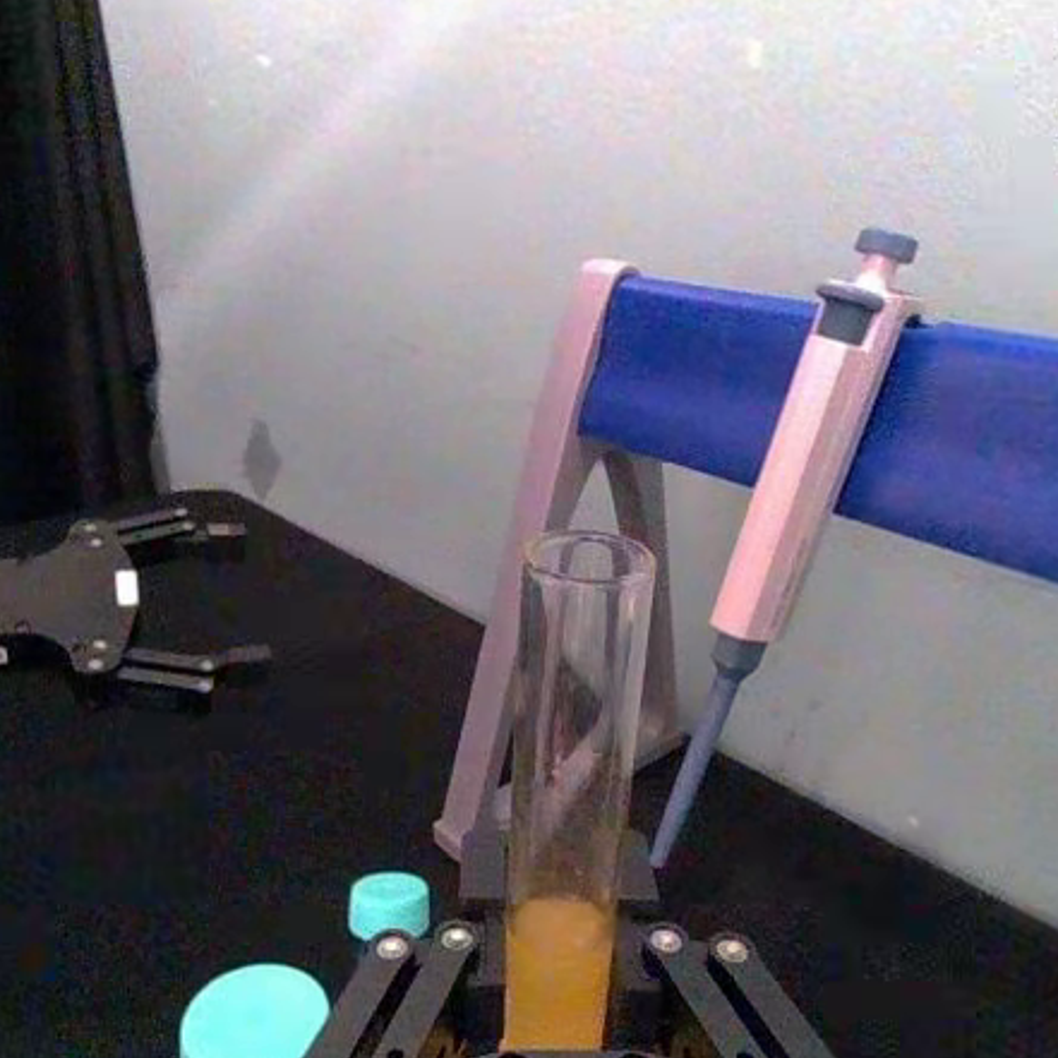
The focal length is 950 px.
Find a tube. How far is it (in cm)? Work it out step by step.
Pixel: (560, 941)
Edge pixels: (511, 786), (628, 797)
Span in the image = √((628 − 511)² + (797 − 786)²) = 118 px
Actual span ≈ 1.6 cm
Distance = focal length × actual span ÷ span in the image = 950 × 1.6 ÷ 118 = 12.9 cm
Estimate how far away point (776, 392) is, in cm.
33.5
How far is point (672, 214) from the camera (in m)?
0.487
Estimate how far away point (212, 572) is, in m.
0.742
